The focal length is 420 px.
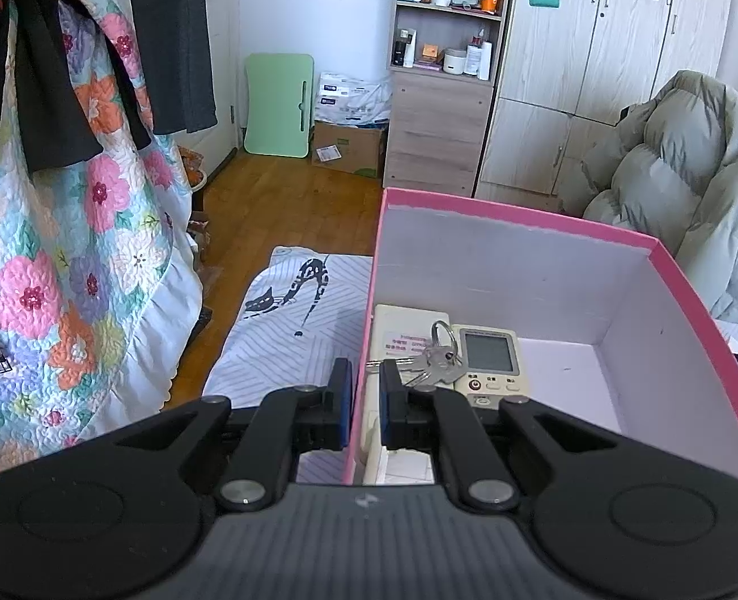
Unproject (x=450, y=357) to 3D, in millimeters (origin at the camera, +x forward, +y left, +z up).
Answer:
(268, -52, -37)

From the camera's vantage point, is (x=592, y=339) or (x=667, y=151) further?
(x=667, y=151)

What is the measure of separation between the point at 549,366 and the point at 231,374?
22.8 centimetres

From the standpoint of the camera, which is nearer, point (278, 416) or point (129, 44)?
point (278, 416)

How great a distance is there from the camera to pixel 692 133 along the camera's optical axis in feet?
2.265

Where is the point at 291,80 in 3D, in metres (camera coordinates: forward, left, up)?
(2.048, 0.420, 1.187)

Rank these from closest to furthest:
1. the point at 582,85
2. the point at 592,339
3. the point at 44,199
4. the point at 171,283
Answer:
1. the point at 592,339
2. the point at 44,199
3. the point at 171,283
4. the point at 582,85

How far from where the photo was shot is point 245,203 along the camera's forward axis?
1.867 metres

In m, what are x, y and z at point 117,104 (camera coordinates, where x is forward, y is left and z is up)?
(0.730, 0.552, 0.418)

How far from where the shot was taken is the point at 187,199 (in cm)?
108.3

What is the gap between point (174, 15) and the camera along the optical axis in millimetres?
598

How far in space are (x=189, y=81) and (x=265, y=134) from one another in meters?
1.698

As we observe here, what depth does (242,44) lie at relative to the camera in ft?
6.351

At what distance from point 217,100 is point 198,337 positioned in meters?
1.359

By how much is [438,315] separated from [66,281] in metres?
0.738

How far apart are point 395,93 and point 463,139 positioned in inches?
15.12

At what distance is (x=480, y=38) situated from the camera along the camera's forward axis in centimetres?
161.8

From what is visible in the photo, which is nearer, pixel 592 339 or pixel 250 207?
pixel 592 339

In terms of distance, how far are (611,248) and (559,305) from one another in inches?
2.32

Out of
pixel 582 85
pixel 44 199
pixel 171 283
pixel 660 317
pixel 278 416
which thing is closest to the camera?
pixel 278 416

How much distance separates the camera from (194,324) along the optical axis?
1082 mm

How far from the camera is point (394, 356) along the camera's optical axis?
0.267 m

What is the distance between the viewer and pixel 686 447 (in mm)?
189
